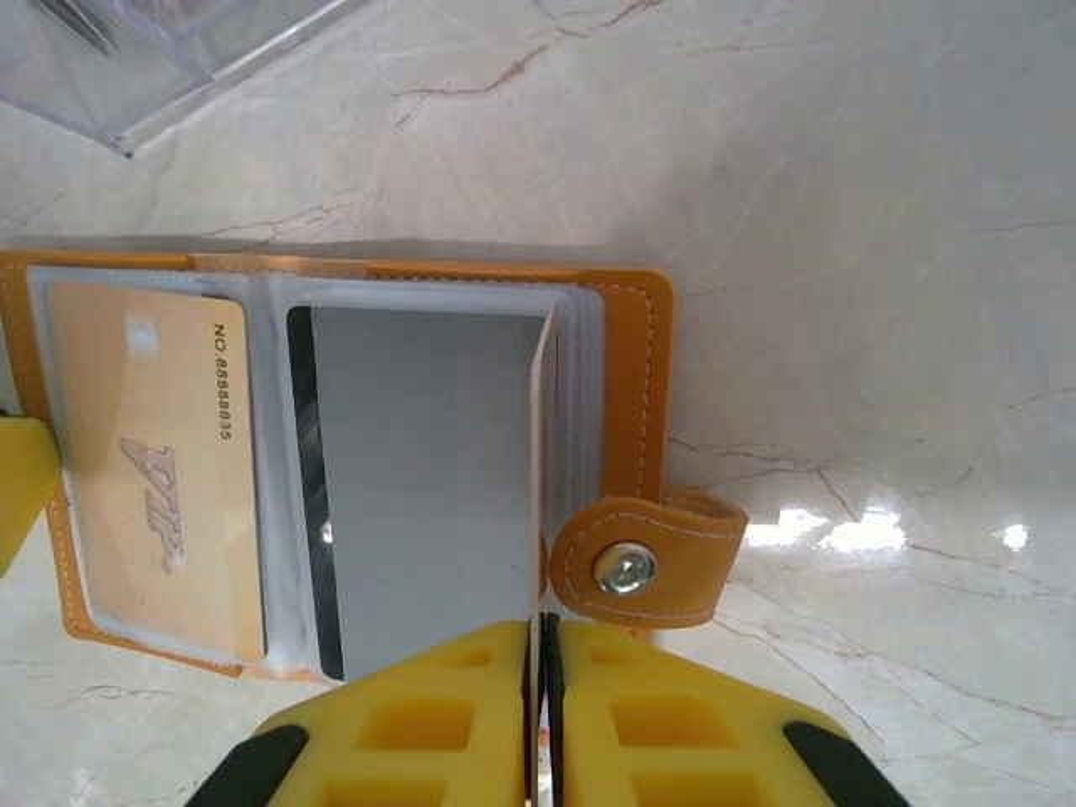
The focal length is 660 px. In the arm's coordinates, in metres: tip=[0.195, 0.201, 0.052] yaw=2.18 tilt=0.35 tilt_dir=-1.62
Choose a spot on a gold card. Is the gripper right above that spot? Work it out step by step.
Gold card: pixel (160, 471)
Going straight down, the gripper lands at: (576, 577)
Offset right in the image ≈ -0.101 m
Offset up in the image ≈ 0.007 m
Image right, in the arm's axes = (cos(yaw), sin(yaw)) = (cos(2.18), sin(2.18)) = (-0.572, 0.820)
Image up, in the arm's axes = (-sin(yaw), cos(yaw)) = (-0.820, -0.572)
Move = offset right * image right + offset up * image up = -0.101 * (-0.572, 0.820) + 0.007 * (-0.820, -0.572) = (0.052, -0.087) m
New position = tip + move = (0.195, 0.201) + (0.052, -0.087) = (0.247, 0.114) m
Distance to move = sqrt(0.052^2 + (-0.087)^2) = 0.101 m
Lined up (within 0.02 m)? 0.101 >= 0.02, so no
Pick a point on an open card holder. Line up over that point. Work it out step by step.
Open card holder: pixel (634, 379)
Going straight down, the gripper lands at: (576, 577)
Offset right in the image ≈ 0.007 m
Offset up in the image ≈ 0.032 m
Image right, in the arm's axes = (cos(yaw), sin(yaw)) = (cos(2.18), sin(2.18)) = (-0.572, 0.820)
Image up, in the arm's axes = (-sin(yaw), cos(yaw)) = (-0.820, -0.572)
Move = offset right * image right + offset up * image up = 0.007 * (-0.572, 0.820) + 0.032 * (-0.820, -0.572) = (-0.030, -0.013) m
New position = tip + move = (0.195, 0.201) + (-0.030, -0.013) = (0.165, 0.188) m
Distance to move = sqrt((-0.030)^2 + (-0.013)^2) = 0.033 m
Lined up before moving (within 0.02 m)? 0.033 >= 0.02, so no
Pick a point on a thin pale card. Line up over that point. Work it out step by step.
Thin pale card: pixel (537, 454)
Going straight down, the gripper lands at: (576, 577)
Offset right in the image ≈ -0.009 m
Offset up in the image ≈ 0.021 m
Image right, in the arm's axes = (cos(yaw), sin(yaw)) = (cos(2.18), sin(2.18)) = (-0.572, 0.820)
Image up, in the arm's axes = (-sin(yaw), cos(yaw)) = (-0.820, -0.572)
Move = offset right * image right + offset up * image up = -0.009 * (-0.572, 0.820) + 0.021 * (-0.820, -0.572) = (-0.012, -0.019) m
New position = tip + move = (0.195, 0.201) + (-0.012, -0.019) = (0.183, 0.182) m
Distance to move = sqrt((-0.012)^2 + (-0.019)^2) = 0.022 m
Lined up before moving (within 0.02 m)? 0.022 >= 0.02, so no
